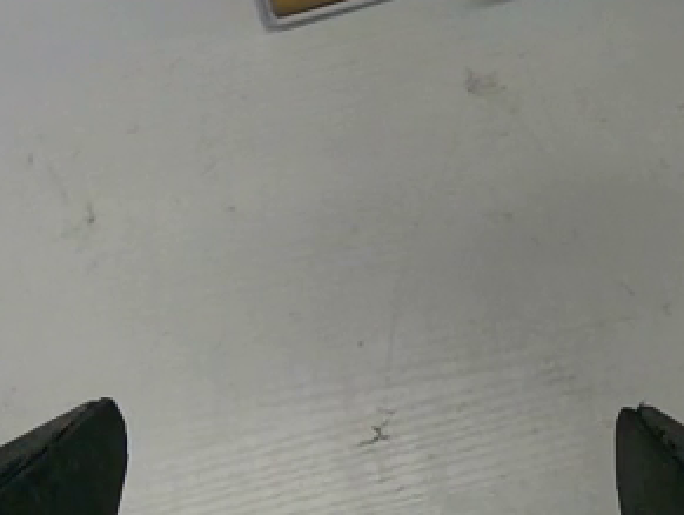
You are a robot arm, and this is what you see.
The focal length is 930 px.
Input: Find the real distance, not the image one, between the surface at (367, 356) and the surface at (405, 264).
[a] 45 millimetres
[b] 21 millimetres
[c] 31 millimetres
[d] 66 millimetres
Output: a
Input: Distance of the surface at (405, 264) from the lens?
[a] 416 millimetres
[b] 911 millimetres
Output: a
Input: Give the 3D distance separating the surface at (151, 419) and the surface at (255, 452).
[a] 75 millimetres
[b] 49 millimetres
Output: b
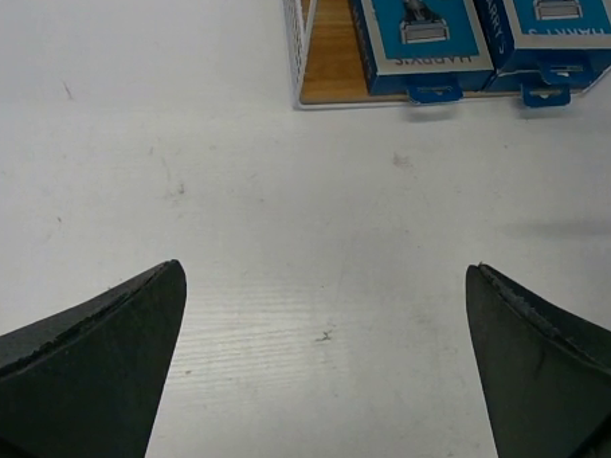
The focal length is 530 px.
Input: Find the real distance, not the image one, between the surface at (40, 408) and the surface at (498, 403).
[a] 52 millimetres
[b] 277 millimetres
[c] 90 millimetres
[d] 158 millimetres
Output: c
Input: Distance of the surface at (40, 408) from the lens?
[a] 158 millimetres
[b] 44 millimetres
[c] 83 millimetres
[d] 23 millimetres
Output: c
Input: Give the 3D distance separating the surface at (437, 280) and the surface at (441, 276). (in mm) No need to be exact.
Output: 5 millimetres.
